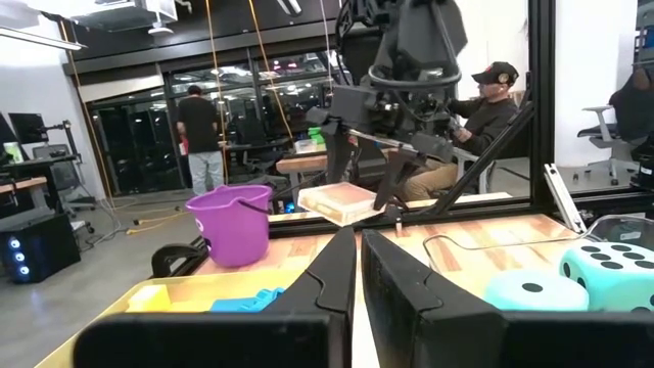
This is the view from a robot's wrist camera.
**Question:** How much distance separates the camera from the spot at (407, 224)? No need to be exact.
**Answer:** It's 0.8 m away.

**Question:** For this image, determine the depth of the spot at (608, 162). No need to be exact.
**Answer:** Close to 3.6 m.

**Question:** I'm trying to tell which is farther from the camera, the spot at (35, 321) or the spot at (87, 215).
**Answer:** The more distant is the spot at (87, 215).

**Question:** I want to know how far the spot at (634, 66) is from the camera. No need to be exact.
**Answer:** Close to 3.4 m.

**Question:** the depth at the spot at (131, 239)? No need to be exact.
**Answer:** Looks like 3.8 m.

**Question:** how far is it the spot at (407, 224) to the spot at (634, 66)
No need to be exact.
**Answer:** About 4.2 m, straight-line.

